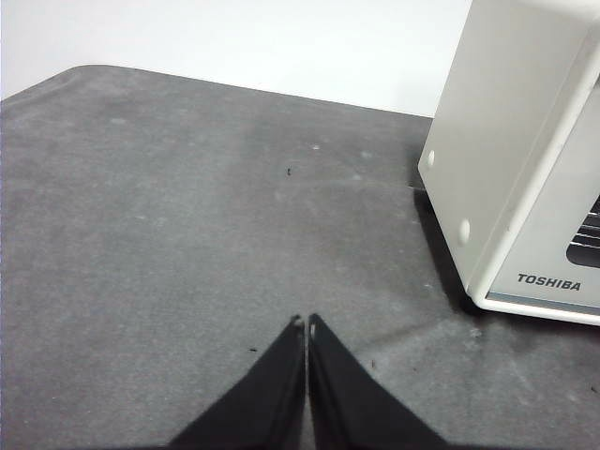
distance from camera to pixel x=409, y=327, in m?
0.290 metres

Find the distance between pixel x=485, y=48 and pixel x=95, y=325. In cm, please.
32.3 centimetres

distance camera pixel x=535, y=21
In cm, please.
24.5 centimetres

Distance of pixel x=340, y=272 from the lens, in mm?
328 millimetres

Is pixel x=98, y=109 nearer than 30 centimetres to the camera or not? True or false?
False

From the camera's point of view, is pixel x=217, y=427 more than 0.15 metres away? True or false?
False

